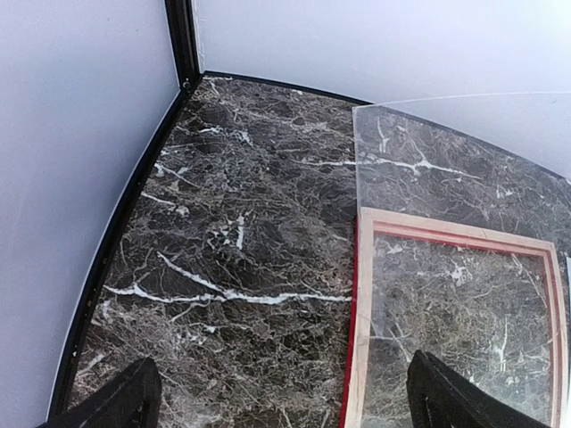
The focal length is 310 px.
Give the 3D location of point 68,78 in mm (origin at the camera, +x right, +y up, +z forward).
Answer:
(-199, 130, 223)

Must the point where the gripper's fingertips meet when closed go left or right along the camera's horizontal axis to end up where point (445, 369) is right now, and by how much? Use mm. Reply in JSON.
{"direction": "right", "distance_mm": 48}

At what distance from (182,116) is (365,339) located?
365 mm

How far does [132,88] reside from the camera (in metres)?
0.343

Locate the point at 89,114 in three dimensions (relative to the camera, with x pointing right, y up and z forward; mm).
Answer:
(-201, 108, 273)

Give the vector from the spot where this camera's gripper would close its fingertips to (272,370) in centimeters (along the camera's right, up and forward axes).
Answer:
(-0.7, -9.4, 17.5)

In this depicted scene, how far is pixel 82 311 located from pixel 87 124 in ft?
0.675

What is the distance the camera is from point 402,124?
430 millimetres

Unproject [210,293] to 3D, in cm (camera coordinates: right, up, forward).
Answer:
(-6.8, -7.9, 29.7)

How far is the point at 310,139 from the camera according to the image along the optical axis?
0.398 meters

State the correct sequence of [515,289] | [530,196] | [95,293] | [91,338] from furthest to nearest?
1. [530,196]
2. [515,289]
3. [95,293]
4. [91,338]

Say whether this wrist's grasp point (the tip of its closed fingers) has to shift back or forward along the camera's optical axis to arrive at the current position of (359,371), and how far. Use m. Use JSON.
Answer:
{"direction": "forward", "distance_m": 0.165}

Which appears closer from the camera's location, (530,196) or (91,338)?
(91,338)

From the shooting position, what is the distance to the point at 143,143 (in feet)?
1.311

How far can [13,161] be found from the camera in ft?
0.604

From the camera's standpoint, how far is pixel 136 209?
1.098 ft

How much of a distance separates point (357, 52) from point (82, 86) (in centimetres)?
36.0

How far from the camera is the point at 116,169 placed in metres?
0.352

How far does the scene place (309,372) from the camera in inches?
10.56

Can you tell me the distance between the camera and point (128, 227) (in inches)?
12.71

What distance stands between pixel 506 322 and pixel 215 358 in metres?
0.351

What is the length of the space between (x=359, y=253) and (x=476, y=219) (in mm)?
200

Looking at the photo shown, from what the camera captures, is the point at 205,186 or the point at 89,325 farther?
the point at 205,186

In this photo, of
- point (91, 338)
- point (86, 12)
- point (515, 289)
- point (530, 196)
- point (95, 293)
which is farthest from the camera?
point (530, 196)

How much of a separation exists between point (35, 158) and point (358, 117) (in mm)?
409

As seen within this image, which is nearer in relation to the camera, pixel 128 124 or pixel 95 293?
pixel 95 293

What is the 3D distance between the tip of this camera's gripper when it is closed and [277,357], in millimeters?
199
